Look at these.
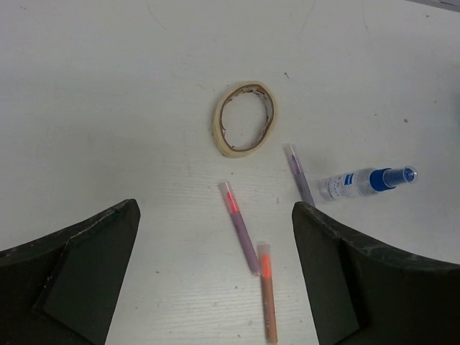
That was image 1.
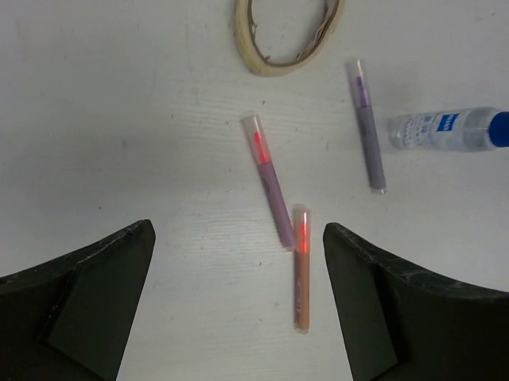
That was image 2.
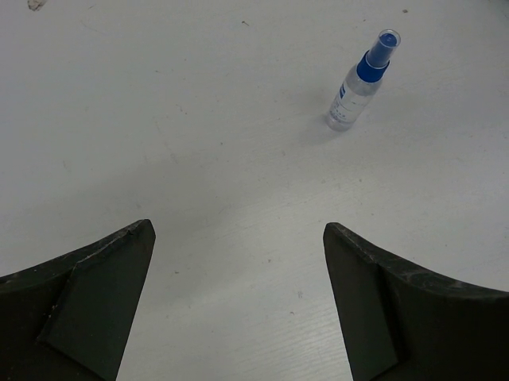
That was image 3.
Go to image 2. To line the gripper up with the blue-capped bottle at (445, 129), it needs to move 15 cm right.
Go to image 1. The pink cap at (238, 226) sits 20 cm from the gripper's fingertips.
